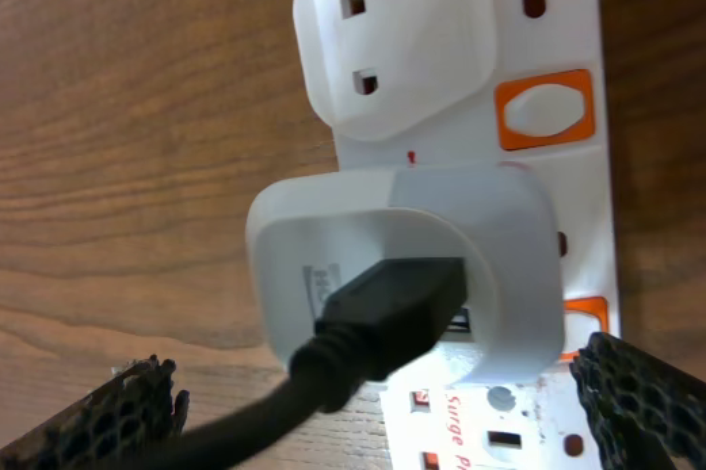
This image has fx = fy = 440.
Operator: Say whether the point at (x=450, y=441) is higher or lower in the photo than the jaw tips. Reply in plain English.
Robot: The point at (x=450, y=441) is lower in the photo.
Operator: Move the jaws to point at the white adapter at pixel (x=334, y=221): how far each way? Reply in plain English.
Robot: 0.2 inches to the left and 1.4 inches up to line up with the white adapter at pixel (x=334, y=221).
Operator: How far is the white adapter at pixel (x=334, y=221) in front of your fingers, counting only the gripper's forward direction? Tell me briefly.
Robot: The white adapter at pixel (x=334, y=221) is 0.3 inches ahead.
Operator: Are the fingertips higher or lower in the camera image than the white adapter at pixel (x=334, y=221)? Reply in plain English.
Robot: The fingertips are lower in the camera image.
